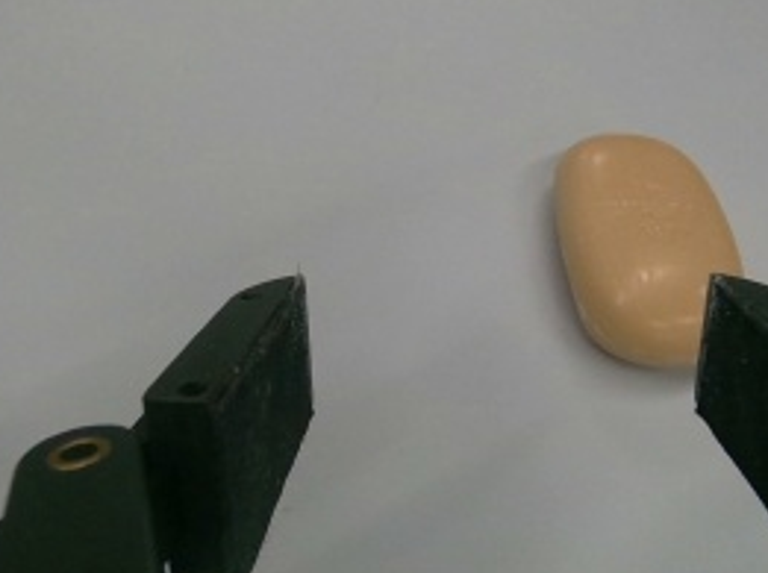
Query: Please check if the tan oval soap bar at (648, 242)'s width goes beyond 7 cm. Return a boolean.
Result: false
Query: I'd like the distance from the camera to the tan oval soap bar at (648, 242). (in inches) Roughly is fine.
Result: 8 in
